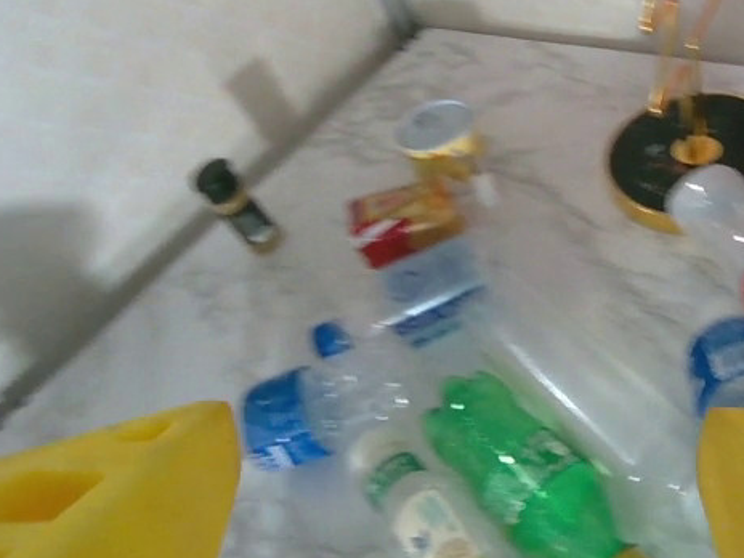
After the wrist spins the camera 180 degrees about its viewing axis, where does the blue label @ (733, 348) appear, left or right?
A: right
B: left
B: left

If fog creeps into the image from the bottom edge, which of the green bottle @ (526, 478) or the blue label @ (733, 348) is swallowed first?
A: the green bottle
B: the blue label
A: the green bottle

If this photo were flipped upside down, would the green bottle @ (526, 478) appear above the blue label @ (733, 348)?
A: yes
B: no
A: yes

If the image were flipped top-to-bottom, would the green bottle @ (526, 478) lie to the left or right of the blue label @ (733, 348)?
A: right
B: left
B: left

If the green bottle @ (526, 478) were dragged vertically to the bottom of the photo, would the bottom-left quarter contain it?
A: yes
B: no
B: no

